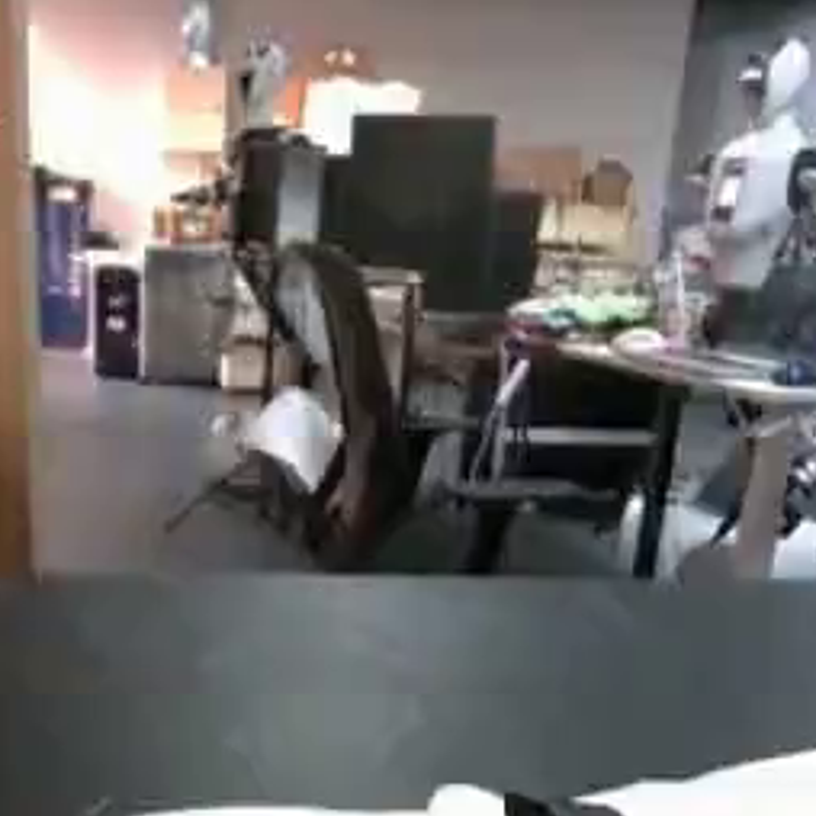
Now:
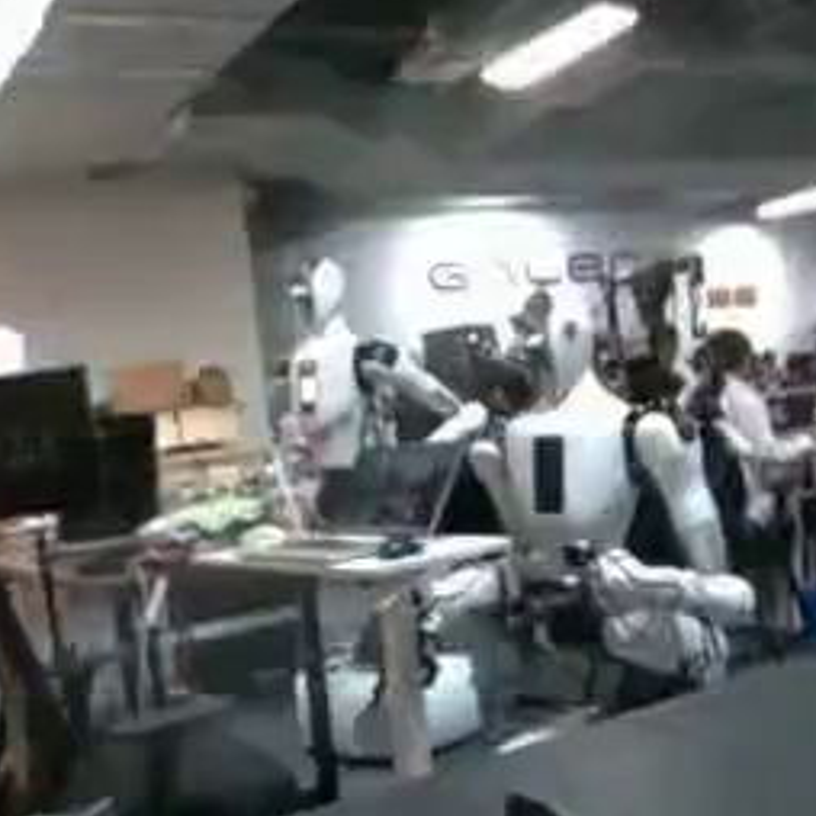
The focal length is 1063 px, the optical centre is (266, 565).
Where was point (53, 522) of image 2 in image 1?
[422, 283]
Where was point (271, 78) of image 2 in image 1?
out of view
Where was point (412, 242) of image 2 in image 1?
out of view
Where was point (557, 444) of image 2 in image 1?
out of view
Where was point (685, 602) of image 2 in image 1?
out of view
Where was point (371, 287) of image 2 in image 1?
out of view
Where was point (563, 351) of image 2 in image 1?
out of view
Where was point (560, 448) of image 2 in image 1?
out of view
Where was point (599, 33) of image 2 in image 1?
out of view
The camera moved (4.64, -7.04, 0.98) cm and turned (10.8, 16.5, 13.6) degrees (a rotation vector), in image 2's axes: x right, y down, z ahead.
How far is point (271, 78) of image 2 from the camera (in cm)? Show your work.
Match in image 1: out of view, so can't triangulate
Estimated depth ≈ 569.9 cm
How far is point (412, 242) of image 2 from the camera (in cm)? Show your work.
Match in image 1: out of view, so can't triangulate
Estimated depth ≈ 558.9 cm
